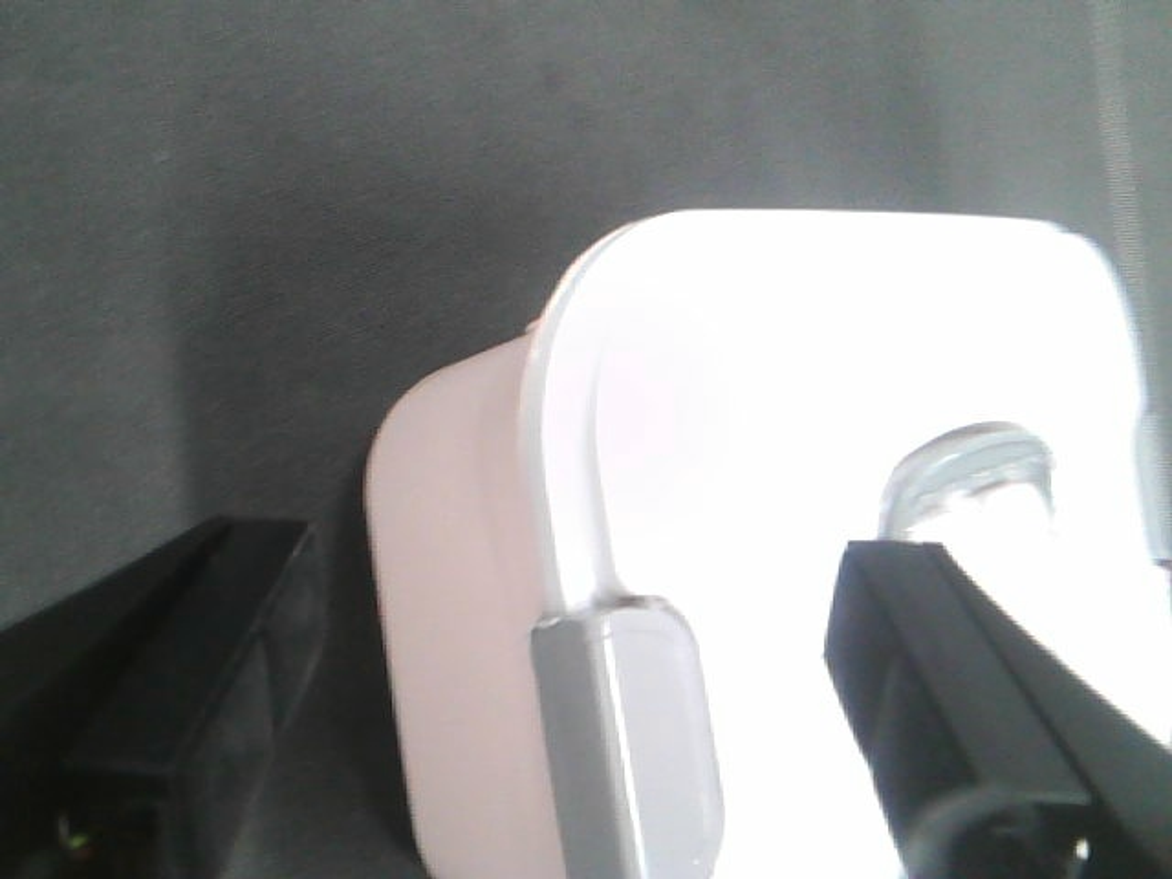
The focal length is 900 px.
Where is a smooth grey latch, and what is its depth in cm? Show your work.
Location: (625, 704)
Endpoints: (550, 757), (711, 732)
Apparent size = √((711 - 550)² + (757 - 732)²) = 163 px
Actual size ≈ 3.4 cm
Distance from the camera = focal length × actual size / apparent size = 900 × 3.4 / 163 = 18.8 cm
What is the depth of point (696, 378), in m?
0.209
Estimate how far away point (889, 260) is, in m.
0.252
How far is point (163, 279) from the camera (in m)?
0.297
